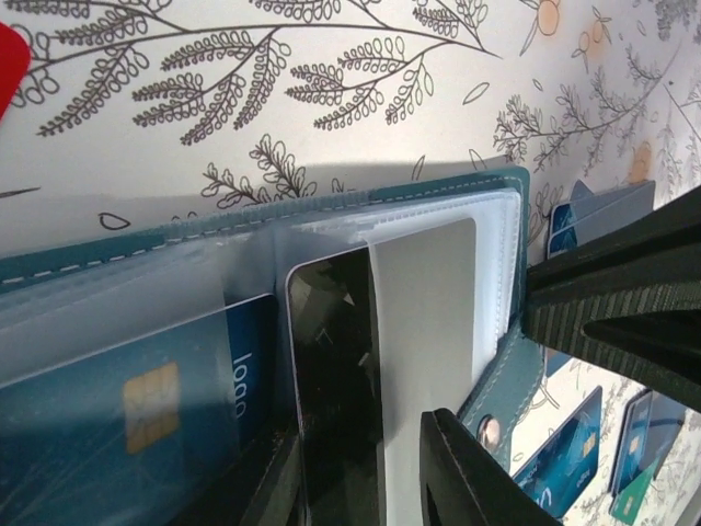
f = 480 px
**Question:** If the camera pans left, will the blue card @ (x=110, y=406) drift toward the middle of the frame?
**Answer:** yes

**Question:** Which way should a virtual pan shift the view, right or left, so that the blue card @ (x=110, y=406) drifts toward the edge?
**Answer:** right

